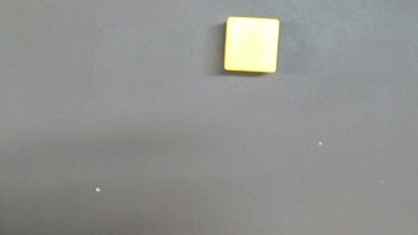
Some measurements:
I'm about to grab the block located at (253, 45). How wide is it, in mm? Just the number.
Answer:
54
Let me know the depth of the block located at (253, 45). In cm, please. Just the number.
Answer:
48.9
